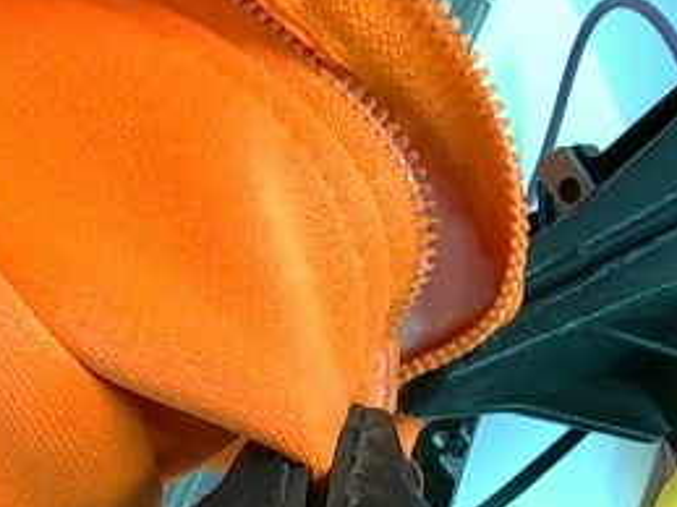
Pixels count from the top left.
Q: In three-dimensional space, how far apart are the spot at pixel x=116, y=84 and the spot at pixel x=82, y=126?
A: Looks like 0.7 centimetres.
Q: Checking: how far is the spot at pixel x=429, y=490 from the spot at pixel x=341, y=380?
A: The distance is about 36.5 centimetres.
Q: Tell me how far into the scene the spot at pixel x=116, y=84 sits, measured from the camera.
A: 13.4 centimetres.
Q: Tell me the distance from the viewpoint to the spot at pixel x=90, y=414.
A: Approximately 12.2 centimetres.
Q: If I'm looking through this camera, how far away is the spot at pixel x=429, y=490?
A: About 48.3 centimetres.
